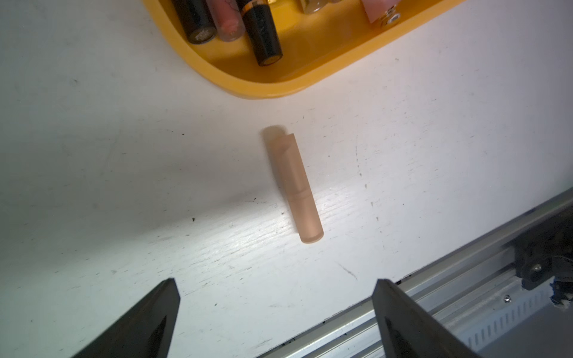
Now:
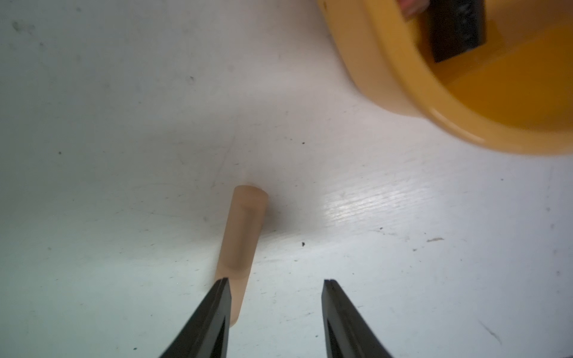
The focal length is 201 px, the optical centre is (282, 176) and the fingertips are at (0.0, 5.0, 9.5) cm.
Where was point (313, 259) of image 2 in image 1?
[203, 232]
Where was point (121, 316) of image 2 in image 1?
out of view
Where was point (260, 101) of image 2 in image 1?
[142, 101]
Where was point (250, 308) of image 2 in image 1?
[148, 288]
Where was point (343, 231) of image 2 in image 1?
[226, 204]
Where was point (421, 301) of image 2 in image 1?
[295, 254]
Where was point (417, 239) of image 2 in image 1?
[283, 204]
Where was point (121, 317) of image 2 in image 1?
out of view
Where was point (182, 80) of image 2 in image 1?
[65, 83]
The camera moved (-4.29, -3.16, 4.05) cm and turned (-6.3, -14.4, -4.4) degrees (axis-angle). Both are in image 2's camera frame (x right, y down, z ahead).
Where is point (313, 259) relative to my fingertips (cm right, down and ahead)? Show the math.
In image 1: (203, 232)
Lens distortion: small
Corrected for the turn = (203, 232) rotated by (6.3, 14.4, 4.4) degrees = (255, 202)
Disparity in x = 255 − 313 = -58 px
Pixels from centre = 255 − 282 = -27 px
Depth = (focal length × move right − pixels from centre × move ahead) ÷ disparity = (201 × (-4.29) − (-27) × 4.05) ÷ (-58) = (-862.29 − (-109.35)) ÷ (-58) = -752.94 ÷ (-58) = 13.0 cm
Right of the camera ≈ 2.0 cm
Down from the camera ≈ 5.0 cm
Offset = (right, down, depth) − fingertips = (2.0, 5.0, 13.0) − (0.0, 5.0, 9.5) = (2.0, 0.0, 3.5) cm
If I closed now, would that point be between the fingertips? no
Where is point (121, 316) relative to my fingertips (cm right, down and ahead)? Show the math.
In image 1: out of view, so can't triangulate
Depth by eye ≈ 14.8 cm
Right of the camera ≈ -11.9 cm
Down from the camera ≈ 9.7 cm
Offset = (right, down, depth) − fingertips = (-11.9, 9.7, 14.8) − (0.0, 5.0, 9.5) = (-11.9, 4.7, 5.3) cm
If I closed now, would that point be between the fingertips? no
